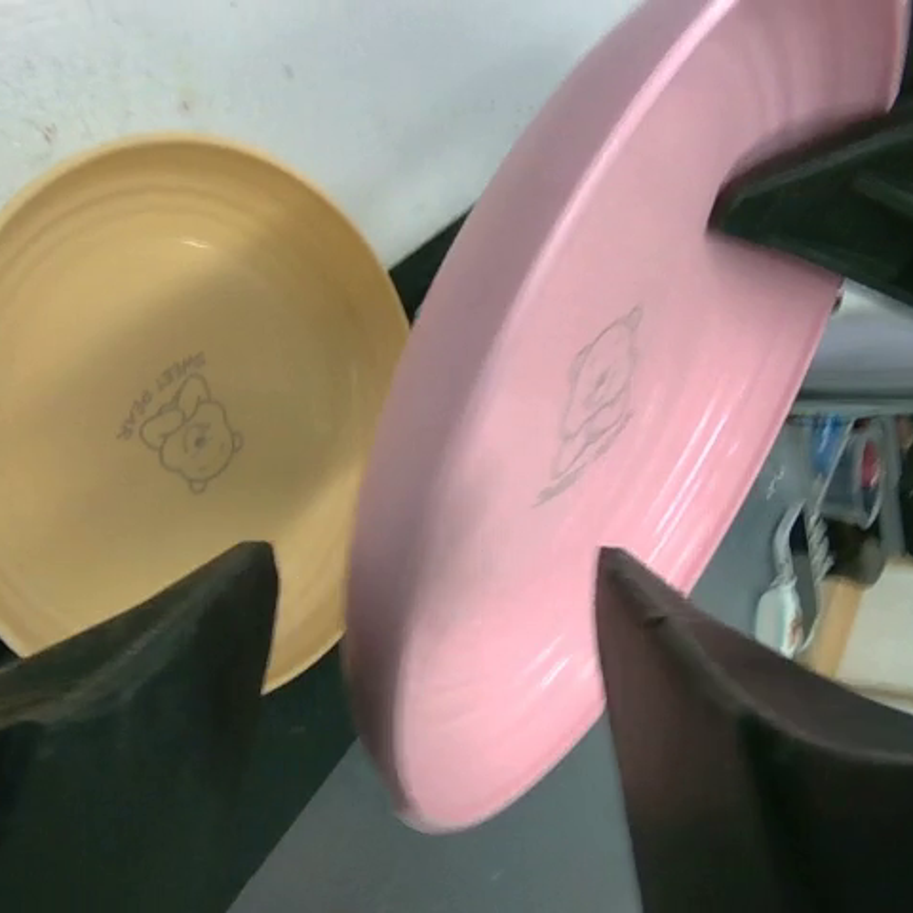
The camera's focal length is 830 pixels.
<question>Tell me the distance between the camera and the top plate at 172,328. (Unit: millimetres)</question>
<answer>296 mm</answer>
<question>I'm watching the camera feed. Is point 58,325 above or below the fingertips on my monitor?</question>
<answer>Above</answer>
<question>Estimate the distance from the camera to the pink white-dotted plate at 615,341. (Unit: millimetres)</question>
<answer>194 mm</answer>
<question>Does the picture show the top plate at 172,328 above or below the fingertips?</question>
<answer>Above</answer>
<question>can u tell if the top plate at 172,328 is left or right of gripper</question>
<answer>Left</answer>
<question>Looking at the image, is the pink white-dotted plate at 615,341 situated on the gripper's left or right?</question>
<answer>Right</answer>
